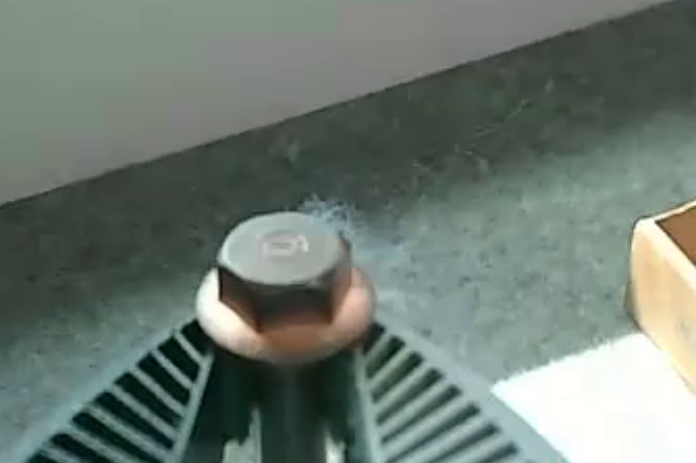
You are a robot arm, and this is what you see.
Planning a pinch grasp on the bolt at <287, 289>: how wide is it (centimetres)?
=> That'd be about 1.7 centimetres.
